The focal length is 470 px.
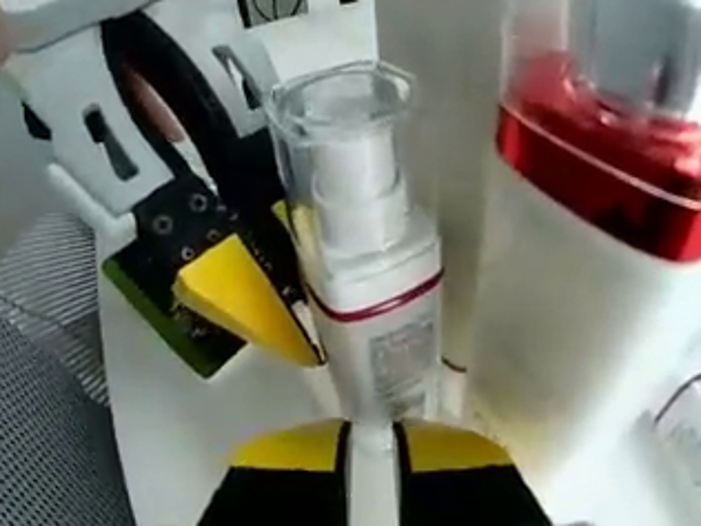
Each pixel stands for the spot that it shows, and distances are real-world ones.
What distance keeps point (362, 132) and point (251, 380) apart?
132 mm

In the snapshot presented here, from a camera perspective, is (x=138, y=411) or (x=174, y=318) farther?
(x=174, y=318)

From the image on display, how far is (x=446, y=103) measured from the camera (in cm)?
8.4

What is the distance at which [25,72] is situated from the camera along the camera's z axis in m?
0.11

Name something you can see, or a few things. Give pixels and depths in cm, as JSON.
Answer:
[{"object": "small bottle", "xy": [362, 269], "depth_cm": 8.5}, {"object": "red-banded bottle", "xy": [624, 147], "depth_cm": 4.5}]

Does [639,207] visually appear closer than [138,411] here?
Yes

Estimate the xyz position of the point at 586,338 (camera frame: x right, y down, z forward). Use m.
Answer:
(0.035, 0.012, 0.063)

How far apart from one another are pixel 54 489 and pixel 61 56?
0.536ft

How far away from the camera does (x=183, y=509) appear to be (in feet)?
0.46

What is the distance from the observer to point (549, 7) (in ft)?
0.19

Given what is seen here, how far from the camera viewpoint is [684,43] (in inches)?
1.49

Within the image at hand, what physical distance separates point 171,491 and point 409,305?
120 mm

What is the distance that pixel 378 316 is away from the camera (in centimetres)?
9.2

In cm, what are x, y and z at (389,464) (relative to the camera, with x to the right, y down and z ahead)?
(1.2, 6.8, 14.7)

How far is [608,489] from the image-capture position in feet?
0.41

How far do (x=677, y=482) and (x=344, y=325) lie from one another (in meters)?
0.13

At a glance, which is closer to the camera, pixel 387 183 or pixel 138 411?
pixel 387 183

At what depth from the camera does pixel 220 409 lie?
0.560 ft
